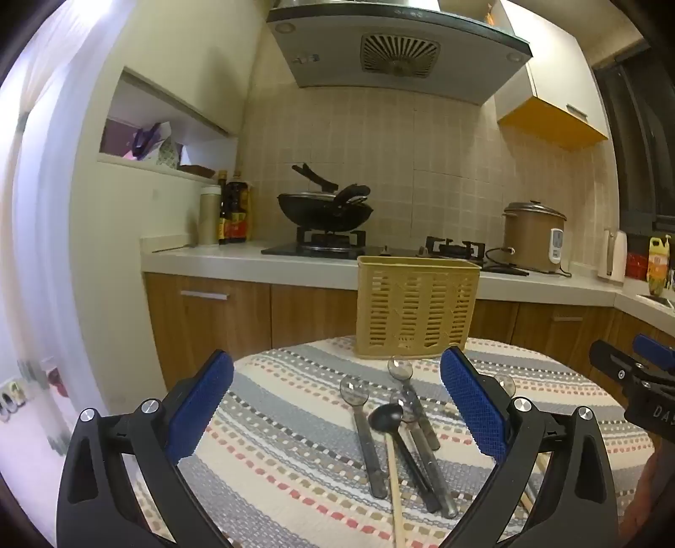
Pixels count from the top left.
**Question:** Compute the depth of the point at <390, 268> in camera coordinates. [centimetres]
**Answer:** Approx. 34.3 centimetres.

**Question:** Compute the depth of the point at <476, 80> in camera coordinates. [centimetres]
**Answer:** Approx. 72.5 centimetres.

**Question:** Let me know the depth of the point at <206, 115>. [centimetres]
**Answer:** Approx. 74.7 centimetres.

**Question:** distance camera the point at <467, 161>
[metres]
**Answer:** Approx. 0.988 metres.

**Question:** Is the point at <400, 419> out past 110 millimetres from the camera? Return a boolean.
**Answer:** True

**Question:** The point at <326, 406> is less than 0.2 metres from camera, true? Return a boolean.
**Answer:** False

